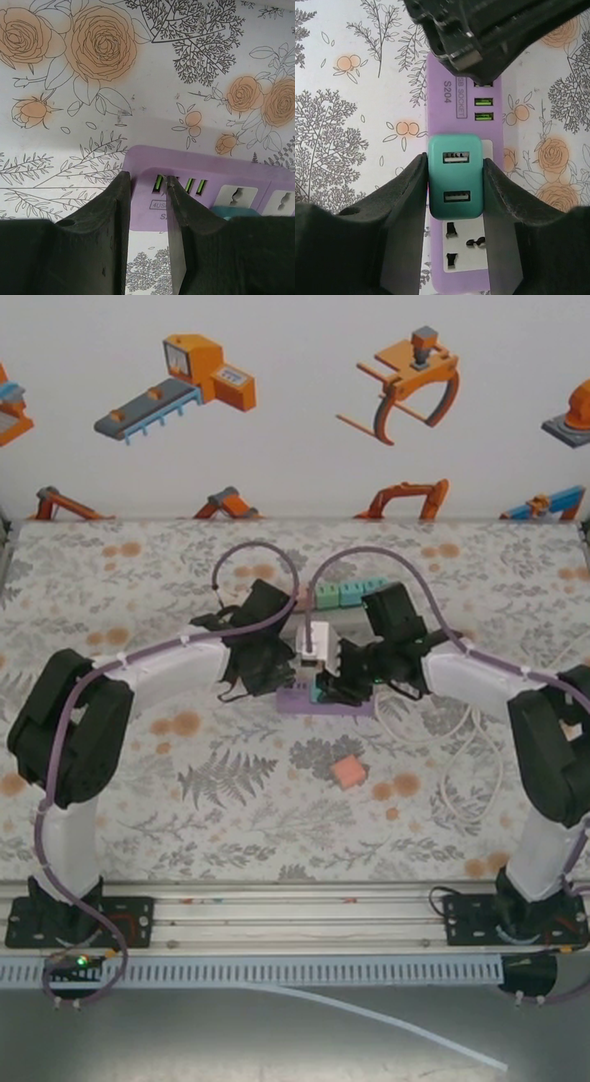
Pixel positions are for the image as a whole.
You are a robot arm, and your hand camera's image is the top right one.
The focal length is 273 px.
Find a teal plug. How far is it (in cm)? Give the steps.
Position in the image: (455, 177)
Endpoints: (454, 133), (456, 219)
Apparent size = √((456 − 454)² + (219 − 133)²) = 86 px
True size ≈ 4.1 cm
Depth = focal length × true size / apparent size = 273 × 4.1 / 86 = 13.0 cm
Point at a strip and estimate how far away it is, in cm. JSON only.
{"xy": [443, 91], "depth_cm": 16.6}
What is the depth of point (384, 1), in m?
0.197
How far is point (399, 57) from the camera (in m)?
0.198
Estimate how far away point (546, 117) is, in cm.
21.5
